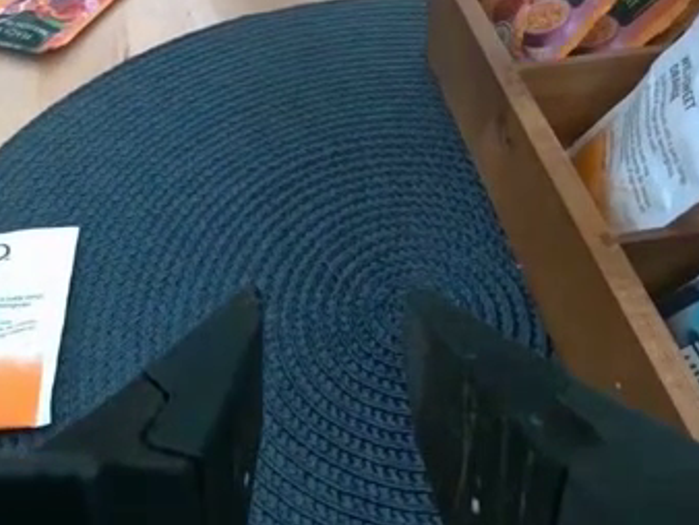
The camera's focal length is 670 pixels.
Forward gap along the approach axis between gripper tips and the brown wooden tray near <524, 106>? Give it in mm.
Close to 120 mm.

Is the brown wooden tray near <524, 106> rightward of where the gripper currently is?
Yes

